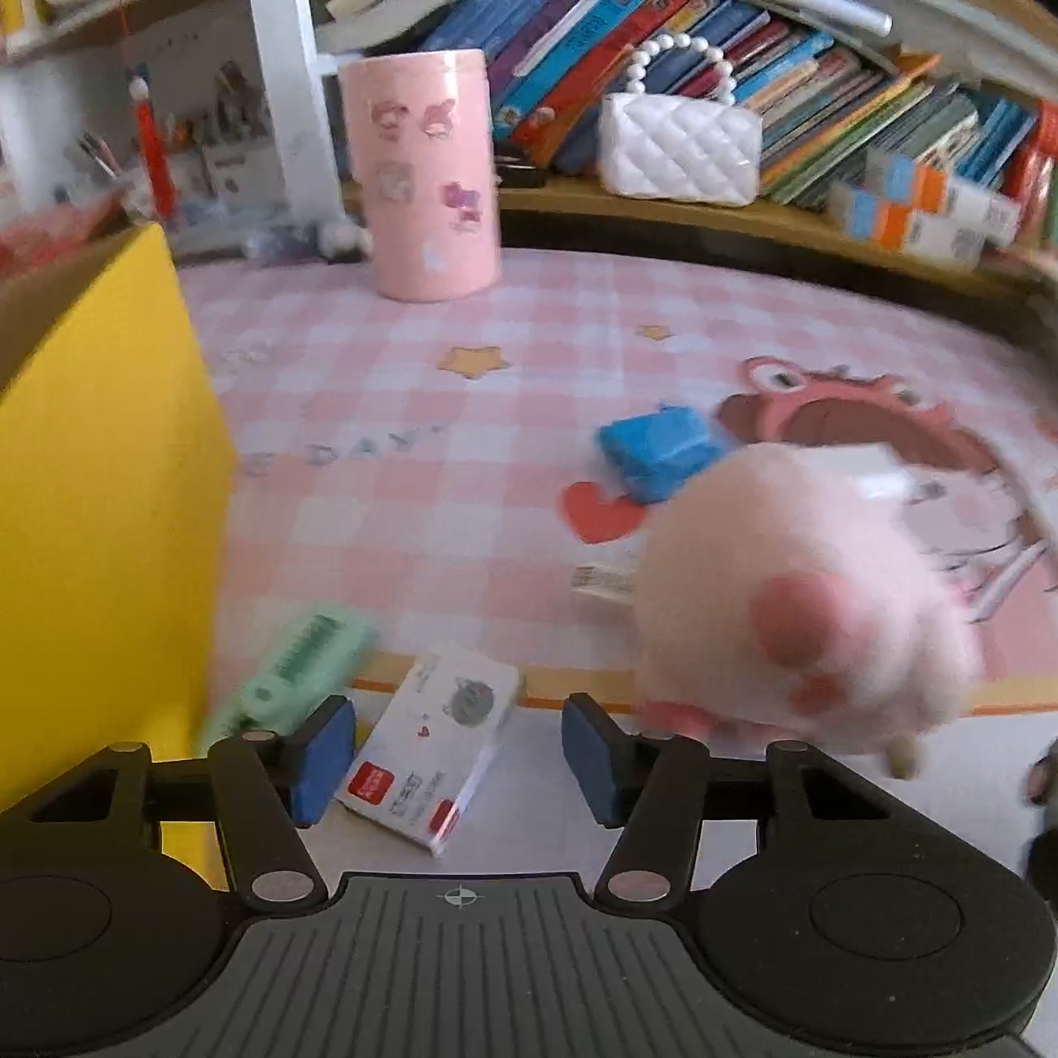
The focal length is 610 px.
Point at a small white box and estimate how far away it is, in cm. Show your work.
Position in the image: (422, 762)
Edge pixels: (385, 712), (486, 768)
Span in pixels = √((486 - 385)² + (768 - 712)²) = 115 px
Physical span ≈ 3.1 cm
Depth = focal length · physical span / span in pixels = 610 · 3.1 / 115 = 16.4 cm
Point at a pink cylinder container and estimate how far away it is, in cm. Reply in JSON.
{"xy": [413, 111], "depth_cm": 27.0}
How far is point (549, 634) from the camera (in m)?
0.195
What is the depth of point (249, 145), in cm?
51.8
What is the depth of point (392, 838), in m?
0.154
